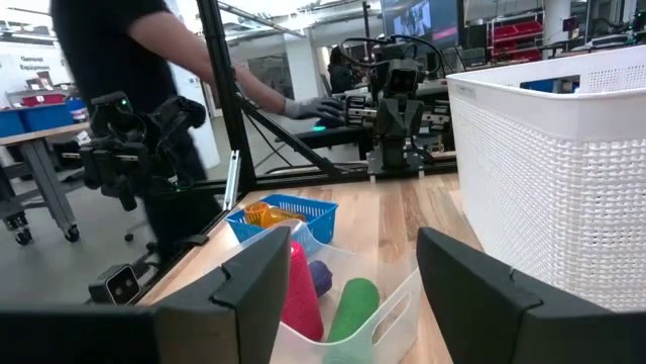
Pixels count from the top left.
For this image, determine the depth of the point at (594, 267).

20.9 centimeters

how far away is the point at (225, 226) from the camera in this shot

63.1 centimeters

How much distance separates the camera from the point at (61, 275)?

231.7 centimeters

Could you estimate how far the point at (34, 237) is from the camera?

315.1 centimeters

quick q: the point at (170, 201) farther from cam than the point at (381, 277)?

yes

